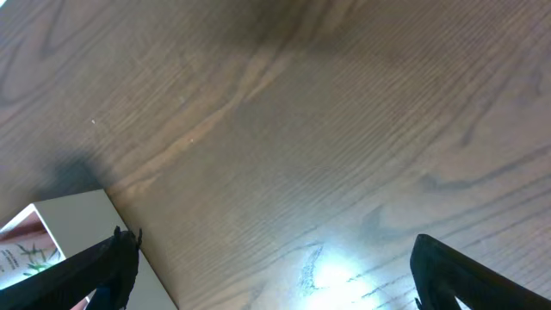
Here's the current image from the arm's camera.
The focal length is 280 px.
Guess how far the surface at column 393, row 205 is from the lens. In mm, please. about 291 mm
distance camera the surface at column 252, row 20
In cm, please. about 31.7 cm
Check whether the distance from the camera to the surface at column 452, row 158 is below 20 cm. no
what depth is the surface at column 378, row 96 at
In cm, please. about 29.0 cm
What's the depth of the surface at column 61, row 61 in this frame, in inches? about 15.0 in
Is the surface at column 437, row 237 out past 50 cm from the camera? no
